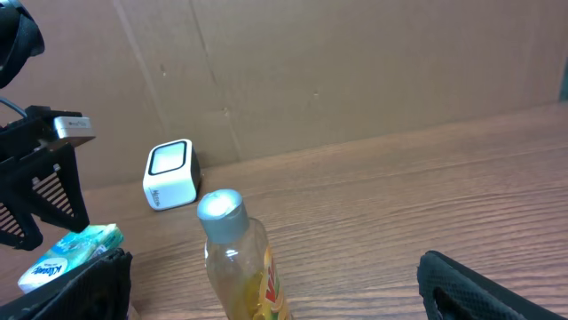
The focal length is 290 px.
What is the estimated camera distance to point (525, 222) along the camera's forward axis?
32.1 centimetres

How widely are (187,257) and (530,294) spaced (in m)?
0.38

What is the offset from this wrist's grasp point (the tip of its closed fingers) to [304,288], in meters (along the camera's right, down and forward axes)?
(0.026, 0.105, 0.215)

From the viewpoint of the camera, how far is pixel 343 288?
29.9 centimetres

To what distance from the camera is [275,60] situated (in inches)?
22.25

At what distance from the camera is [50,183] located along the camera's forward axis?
0.839ft

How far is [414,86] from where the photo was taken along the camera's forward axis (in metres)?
0.57

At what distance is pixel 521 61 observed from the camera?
1.763 feet

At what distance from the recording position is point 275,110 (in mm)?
611

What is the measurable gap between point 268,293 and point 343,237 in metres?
0.18

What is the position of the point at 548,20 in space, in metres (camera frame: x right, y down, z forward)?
(0.471, -0.243, 0.506)

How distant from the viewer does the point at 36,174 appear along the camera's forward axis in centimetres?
23.1

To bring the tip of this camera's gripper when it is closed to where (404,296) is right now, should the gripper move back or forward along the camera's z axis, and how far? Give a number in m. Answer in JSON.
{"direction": "forward", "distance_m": 0.181}

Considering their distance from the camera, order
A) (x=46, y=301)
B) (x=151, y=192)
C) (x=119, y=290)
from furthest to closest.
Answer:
(x=151, y=192) → (x=119, y=290) → (x=46, y=301)

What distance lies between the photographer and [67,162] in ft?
0.84

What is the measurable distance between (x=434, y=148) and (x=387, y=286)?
1.040ft

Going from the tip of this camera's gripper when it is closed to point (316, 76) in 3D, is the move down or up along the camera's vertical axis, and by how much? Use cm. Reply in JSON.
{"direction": "up", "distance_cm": 19.8}

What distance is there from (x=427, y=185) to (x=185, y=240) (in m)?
0.37

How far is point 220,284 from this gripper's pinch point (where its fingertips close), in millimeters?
122

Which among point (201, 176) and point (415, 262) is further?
point (201, 176)

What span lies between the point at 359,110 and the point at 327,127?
0.249 feet

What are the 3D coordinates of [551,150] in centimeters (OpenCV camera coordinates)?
(41.1, -1.2, 43.3)

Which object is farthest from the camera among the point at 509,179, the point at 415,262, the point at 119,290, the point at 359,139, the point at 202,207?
the point at 359,139

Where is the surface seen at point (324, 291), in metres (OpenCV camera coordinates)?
(0.045, 0.139, 0.302)

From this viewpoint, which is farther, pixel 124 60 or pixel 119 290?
pixel 124 60

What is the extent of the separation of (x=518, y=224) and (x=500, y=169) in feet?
0.41

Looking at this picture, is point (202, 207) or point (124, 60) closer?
point (202, 207)
